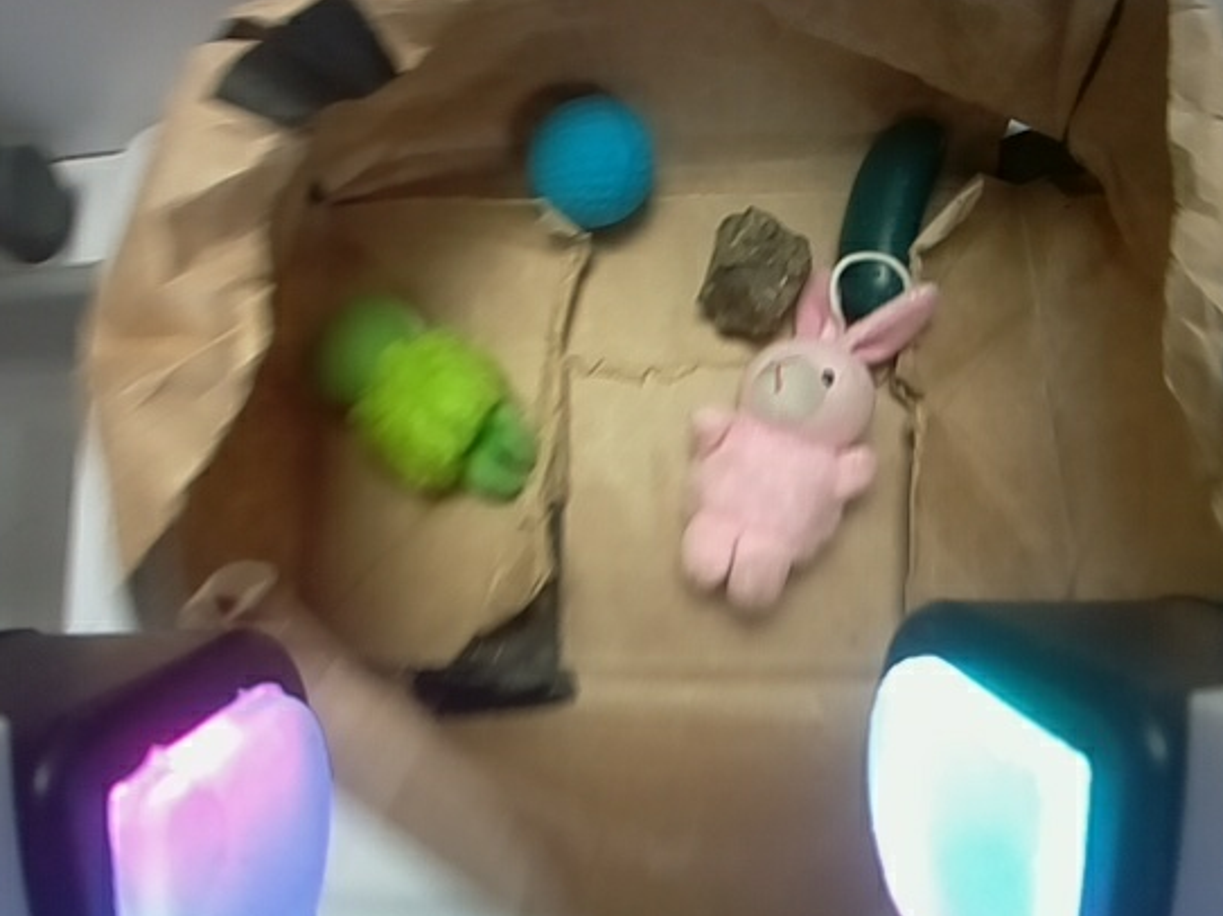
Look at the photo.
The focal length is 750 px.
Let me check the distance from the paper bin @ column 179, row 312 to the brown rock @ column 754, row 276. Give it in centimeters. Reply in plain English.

As the crow flies, the paper bin @ column 179, row 312 to the brown rock @ column 754, row 276 is 15.6 cm.

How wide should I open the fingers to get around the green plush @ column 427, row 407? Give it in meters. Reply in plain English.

The true width of the green plush @ column 427, row 407 is 0.045 m.

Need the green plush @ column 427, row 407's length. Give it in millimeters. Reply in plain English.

At its longest, the green plush @ column 427, row 407 measures roughly 74 mm.

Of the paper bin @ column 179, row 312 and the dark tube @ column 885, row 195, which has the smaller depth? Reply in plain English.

Weighing the paper bin @ column 179, row 312 against the dark tube @ column 885, row 195 for camera distance, the nearer is the paper bin.

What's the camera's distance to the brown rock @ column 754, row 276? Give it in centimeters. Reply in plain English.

Measured from the camera, the brown rock @ column 754, row 276 is 22.4 cm away.

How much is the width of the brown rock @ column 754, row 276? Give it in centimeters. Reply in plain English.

A grasp on the brown rock @ column 754, row 276 requires a jaw opening of about 2.9 cm.

